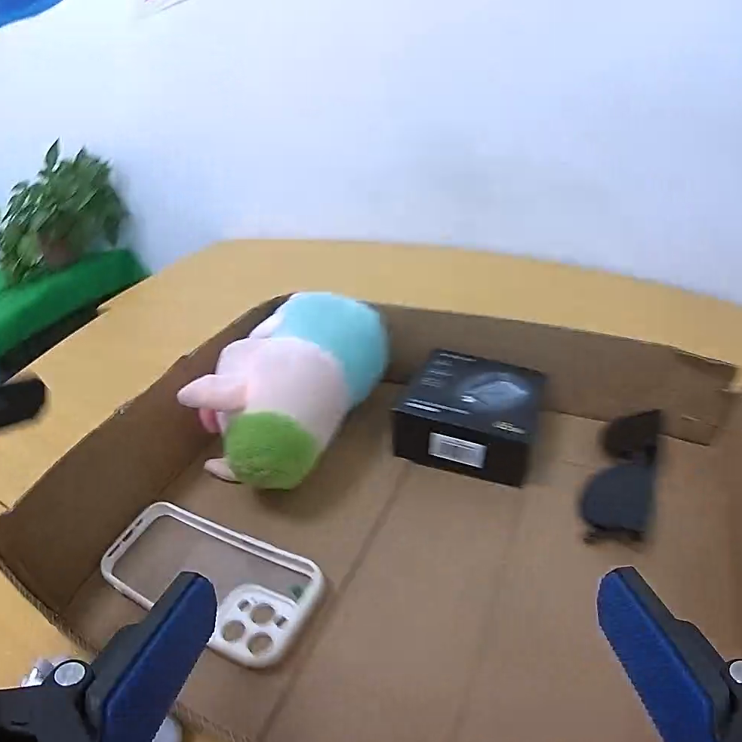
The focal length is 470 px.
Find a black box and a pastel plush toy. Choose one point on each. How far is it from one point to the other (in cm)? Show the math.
Black box: at (472, 416), depth ≈ 32.5 cm
Pastel plush toy: at (299, 397), depth ≈ 29.6 cm
Difference in the image plane ≈ 11.7 cm
Depth difference = 32.5 - 29.6 = 2.9 cm
Total distance = √(difference in the image plane² + depth difference²) = √(11.7² + 2.9²) = 12.1 cm
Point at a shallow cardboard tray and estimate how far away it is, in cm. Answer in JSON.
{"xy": [480, 669], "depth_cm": 22.3}
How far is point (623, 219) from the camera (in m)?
0.694
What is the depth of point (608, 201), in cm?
68.3
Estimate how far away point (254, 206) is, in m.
0.900
